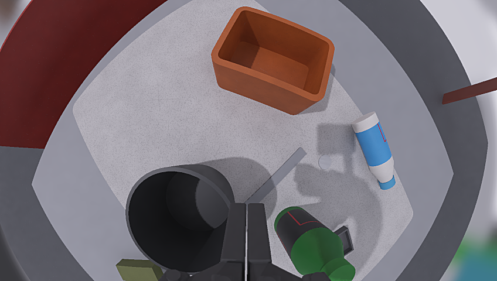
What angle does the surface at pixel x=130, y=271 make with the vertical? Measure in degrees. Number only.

90

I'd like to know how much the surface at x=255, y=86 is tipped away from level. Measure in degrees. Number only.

90

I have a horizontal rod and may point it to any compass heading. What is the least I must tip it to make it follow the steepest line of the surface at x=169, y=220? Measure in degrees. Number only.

87

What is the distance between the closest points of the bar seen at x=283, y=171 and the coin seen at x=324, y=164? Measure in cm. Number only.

2.3

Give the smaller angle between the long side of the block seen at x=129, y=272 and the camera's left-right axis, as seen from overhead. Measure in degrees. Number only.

12

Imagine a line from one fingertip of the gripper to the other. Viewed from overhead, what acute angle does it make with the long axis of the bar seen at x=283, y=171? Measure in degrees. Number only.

45

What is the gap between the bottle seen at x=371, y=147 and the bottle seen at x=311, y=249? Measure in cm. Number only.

12.3

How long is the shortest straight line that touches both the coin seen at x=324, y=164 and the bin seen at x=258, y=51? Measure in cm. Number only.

7.1

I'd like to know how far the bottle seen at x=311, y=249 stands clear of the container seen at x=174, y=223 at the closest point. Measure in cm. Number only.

6.0

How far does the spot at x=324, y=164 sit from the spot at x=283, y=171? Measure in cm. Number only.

6.6

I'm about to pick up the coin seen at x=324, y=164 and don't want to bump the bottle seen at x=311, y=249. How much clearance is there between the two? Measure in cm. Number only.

6.6

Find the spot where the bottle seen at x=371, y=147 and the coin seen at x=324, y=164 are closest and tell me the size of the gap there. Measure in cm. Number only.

5.5

